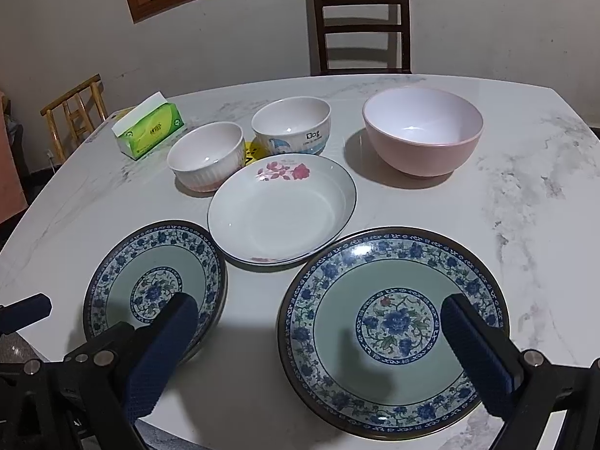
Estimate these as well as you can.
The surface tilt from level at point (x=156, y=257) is 7°.
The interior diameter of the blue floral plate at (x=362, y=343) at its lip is 18.4cm.
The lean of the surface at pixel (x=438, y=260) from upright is 66°.
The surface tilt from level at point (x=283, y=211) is 1°.
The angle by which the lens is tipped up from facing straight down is 42°.
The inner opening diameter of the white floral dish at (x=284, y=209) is 15.6cm.
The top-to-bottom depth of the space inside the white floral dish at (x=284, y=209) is 2.5cm.
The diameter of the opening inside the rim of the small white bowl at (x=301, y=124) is 10.7cm.
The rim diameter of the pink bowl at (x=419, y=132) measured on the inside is 14.1cm.
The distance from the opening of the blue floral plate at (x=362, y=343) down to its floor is 1.7cm.
